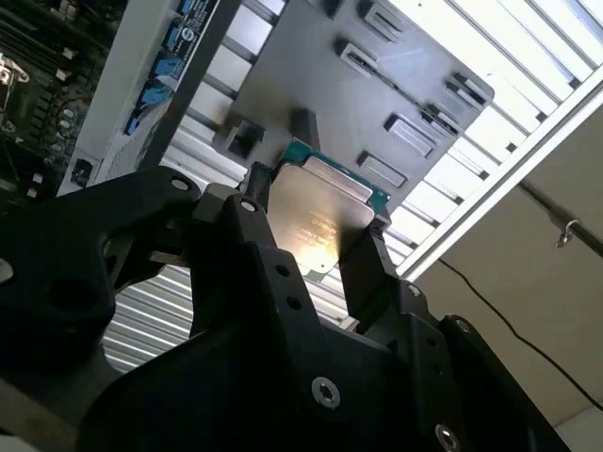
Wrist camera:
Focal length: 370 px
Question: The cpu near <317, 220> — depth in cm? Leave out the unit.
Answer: 14.0

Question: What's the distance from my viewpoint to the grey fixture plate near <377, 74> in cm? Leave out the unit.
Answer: 35.6

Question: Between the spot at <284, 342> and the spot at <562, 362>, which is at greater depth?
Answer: spot at <562, 362>

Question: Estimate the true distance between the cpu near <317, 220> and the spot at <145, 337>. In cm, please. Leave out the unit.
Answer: 51.4

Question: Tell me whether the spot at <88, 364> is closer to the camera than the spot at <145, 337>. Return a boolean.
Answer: true

